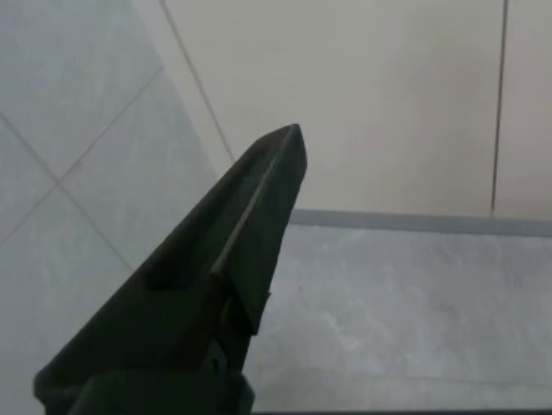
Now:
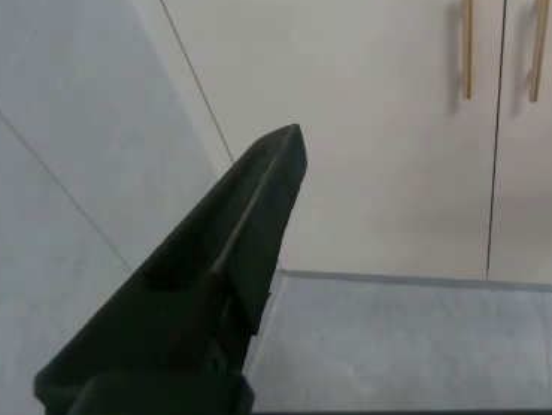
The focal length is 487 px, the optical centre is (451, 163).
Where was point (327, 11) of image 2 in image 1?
out of view
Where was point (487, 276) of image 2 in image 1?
[492, 213]
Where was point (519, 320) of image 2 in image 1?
[529, 268]
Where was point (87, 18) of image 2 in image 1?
out of view
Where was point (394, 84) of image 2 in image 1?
out of view
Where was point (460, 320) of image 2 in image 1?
[460, 268]
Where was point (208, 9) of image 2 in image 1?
out of view
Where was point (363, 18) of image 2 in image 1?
out of view
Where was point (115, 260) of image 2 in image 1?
[16, 138]
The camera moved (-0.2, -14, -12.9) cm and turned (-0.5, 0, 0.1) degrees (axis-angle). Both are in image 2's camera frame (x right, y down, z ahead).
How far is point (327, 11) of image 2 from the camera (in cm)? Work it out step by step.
In image 1: out of view, so can't triangulate
Depth ~ 55.8 cm
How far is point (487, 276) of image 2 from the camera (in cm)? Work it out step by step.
In image 1: (492, 213)
Lens distortion: small
Corrected for the turn = (492, 213) rotated by (0.5, 0, -0.1) degrees = (492, 209)
Disparity in y = 209 - 276 = -67 px
Pixels from centre = 209 - 163 = 46 px
Depth = (focal length * move down - pixels from centre * move ahead) / disparity = (487 * (-14) - 46 * (-12.9)) / (-67) = (-6818 - (-593.4)) / (-67) = -6224.6 / (-67) = 92.9 cm
